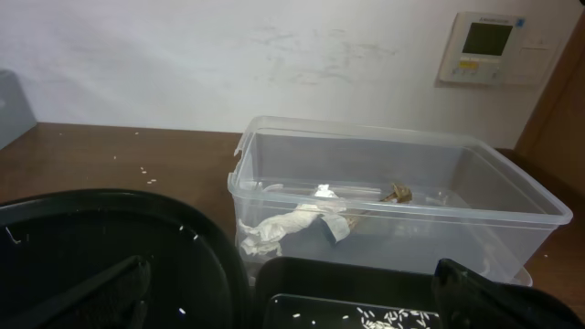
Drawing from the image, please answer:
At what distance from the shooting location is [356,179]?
46.2cm

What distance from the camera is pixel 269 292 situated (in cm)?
28.0

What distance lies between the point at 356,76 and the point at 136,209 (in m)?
0.449

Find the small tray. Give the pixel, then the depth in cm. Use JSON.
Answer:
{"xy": [366, 288], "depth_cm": 27.8}

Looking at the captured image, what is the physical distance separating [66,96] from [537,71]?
934mm

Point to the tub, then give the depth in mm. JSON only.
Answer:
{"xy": [402, 196], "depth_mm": 400}

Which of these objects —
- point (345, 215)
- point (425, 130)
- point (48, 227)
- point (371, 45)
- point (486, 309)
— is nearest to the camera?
point (486, 309)

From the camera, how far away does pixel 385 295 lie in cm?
28.0

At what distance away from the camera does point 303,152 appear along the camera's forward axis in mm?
438

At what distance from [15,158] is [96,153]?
116 mm

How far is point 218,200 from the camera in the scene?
0.420 metres

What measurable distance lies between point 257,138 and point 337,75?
0.262m

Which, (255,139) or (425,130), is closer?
(255,139)

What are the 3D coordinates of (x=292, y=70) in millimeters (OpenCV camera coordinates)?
(6, -178, 571)

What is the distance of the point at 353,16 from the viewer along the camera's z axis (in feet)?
1.736

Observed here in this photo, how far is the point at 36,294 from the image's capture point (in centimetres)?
26.5

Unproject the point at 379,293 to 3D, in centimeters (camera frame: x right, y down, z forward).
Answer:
(8.5, 12.3, 27.9)

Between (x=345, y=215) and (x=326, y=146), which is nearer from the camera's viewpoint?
(x=345, y=215)

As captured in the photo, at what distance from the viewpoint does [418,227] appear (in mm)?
274
